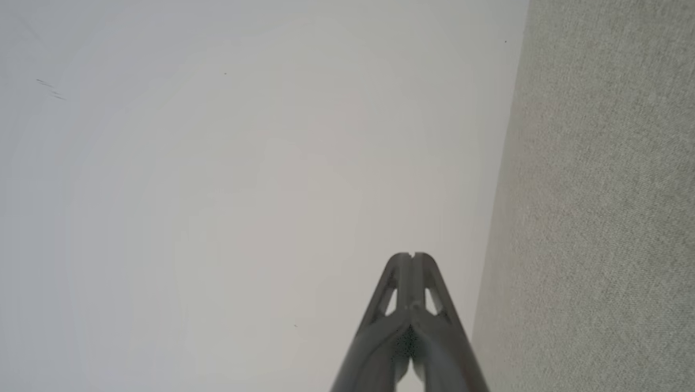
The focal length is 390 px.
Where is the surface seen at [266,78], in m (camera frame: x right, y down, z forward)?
(-0.093, -0.138, 0.490)

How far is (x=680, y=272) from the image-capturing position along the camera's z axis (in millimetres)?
130

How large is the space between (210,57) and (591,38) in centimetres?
40.9

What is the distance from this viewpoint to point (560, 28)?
9.61 inches

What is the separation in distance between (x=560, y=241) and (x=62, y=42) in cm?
55.0

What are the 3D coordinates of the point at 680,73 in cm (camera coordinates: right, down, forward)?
(12.8, -4.9, 13.4)

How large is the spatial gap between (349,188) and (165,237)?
0.256 meters

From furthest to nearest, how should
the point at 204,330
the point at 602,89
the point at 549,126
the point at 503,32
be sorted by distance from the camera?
the point at 204,330 > the point at 503,32 > the point at 549,126 > the point at 602,89

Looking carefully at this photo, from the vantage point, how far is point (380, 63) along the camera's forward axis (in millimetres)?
482

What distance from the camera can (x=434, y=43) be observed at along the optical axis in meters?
0.476

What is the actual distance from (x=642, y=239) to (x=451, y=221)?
1.290ft

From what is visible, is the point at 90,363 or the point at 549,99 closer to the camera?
the point at 549,99

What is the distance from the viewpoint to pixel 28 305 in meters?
0.597

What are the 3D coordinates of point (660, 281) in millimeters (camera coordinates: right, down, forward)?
(129, 35, 140)

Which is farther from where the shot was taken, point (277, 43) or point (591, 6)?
point (277, 43)

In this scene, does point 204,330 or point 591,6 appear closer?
point 591,6

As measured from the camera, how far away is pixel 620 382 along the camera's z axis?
0.163 meters

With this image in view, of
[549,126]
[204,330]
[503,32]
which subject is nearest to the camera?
[549,126]

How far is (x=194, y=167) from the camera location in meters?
0.528

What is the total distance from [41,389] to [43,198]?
0.345 metres

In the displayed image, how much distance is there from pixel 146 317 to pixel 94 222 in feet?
0.500

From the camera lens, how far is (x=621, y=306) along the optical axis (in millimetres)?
164

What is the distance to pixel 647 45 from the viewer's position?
154mm
